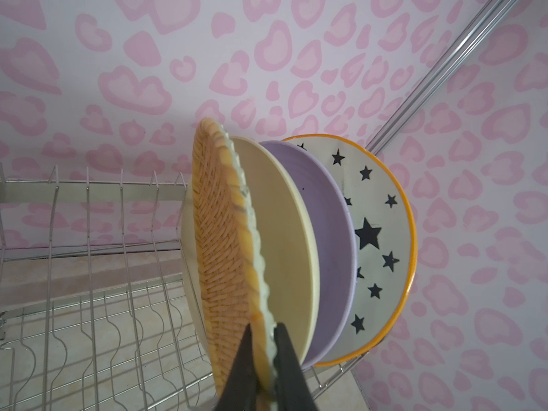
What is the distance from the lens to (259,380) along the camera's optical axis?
0.072m

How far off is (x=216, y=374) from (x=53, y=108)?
41.0 cm

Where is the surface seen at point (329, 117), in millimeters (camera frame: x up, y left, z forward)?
(196, -130, 558)

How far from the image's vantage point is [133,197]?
0.255 meters

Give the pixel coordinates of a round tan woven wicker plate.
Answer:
(221, 231)

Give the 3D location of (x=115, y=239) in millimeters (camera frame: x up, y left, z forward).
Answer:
(-80, 395, 552)

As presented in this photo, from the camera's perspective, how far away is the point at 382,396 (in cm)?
66.3

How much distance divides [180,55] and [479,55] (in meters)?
0.628

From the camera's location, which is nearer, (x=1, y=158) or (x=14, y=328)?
(x=1, y=158)

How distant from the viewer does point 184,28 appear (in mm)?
327

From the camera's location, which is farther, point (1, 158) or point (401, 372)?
point (401, 372)

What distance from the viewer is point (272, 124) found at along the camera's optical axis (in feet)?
1.668

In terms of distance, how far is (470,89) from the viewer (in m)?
0.538

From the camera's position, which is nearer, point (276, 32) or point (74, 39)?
point (74, 39)

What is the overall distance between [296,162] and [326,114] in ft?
1.318

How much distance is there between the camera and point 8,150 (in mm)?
335

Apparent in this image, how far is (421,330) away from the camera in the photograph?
600 millimetres

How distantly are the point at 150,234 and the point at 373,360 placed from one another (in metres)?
0.716
